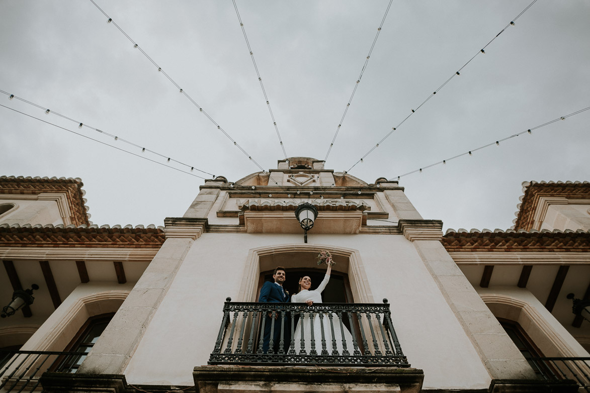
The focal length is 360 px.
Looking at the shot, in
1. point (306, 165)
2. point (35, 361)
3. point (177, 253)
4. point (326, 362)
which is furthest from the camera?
point (306, 165)

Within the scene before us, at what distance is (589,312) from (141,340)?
8827mm

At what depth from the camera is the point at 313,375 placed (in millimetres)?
4105

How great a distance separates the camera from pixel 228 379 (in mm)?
4098

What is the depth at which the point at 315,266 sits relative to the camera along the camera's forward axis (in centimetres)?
789

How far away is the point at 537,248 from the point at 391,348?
5.29 m

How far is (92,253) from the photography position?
7.94 meters

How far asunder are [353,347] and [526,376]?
220cm

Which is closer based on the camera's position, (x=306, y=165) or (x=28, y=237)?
(x=28, y=237)

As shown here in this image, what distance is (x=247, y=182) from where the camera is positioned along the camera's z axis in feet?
41.0

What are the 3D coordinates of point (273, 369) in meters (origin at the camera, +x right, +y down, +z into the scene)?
(-0.24, 1.99, 4.15)

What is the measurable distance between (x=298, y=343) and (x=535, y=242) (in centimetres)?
624

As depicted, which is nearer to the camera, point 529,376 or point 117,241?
point 529,376

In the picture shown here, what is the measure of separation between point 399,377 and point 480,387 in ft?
4.49

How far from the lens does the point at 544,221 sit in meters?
15.1

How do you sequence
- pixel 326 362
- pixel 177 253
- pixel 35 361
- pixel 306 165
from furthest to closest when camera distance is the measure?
pixel 306 165 → pixel 177 253 → pixel 35 361 → pixel 326 362

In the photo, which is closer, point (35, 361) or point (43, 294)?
point (35, 361)

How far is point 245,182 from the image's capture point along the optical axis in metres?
12.4

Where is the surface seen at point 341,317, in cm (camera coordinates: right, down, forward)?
(67, 176, 522)

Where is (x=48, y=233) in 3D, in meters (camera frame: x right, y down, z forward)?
(-5.49, 0.82, 8.03)

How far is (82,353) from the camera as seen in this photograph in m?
5.12

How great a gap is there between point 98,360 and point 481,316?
562 centimetres

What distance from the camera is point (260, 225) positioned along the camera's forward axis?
8.20 meters
